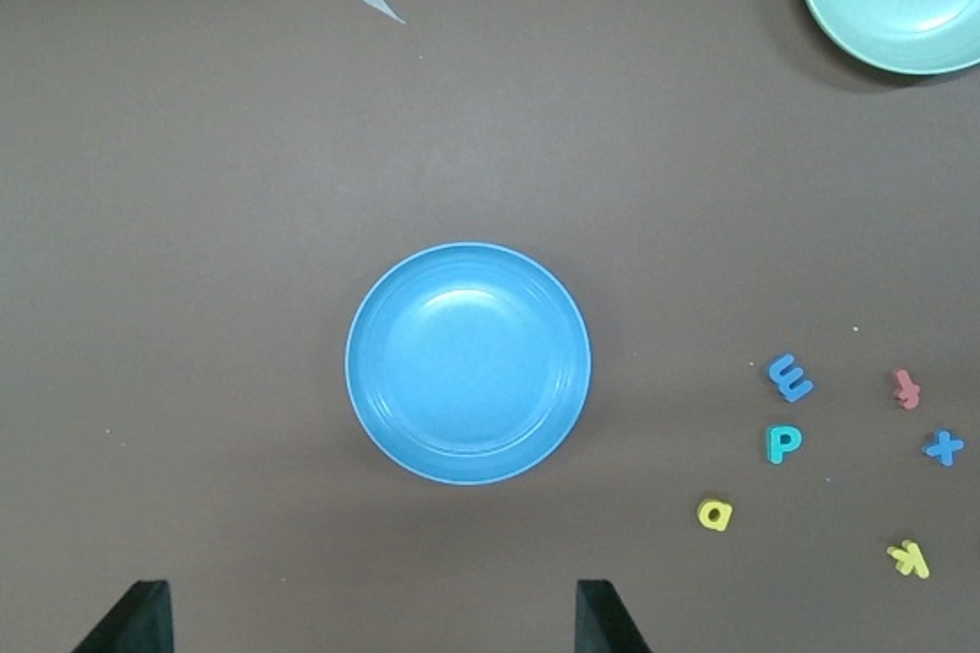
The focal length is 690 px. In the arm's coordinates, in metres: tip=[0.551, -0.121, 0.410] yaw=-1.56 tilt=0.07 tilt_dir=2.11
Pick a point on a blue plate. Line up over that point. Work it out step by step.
Blue plate: at (467, 342)
Going straight down, the gripper lands at: (436, 351)
Offset right in the picture ≈ 0.026 m
Offset up in the picture ≈ 0.007 m
Picture right, in the arm's axes = (cos(yaw), sin(yaw)) = (cos(-1.56), sin(-1.56)) = (0.011, -1.000)
Picture up, in the arm's axes = (-sin(yaw), cos(yaw)) = (1.000, 0.011)
Move = offset right × picture right + offset up × picture up = 0.026 × (0.011, -1.000) + 0.007 × (1.000, 0.011) = (0.007, -0.026) m
Target = tip + move = (0.551, -0.121) + (0.007, -0.026) = (0.558, -0.147) m
Distance to move = √(0.007² + (-0.026)²) = 0.027 m
Lined up before moving (within 0.02 m)? 0.027 ≥ 0.02, so no
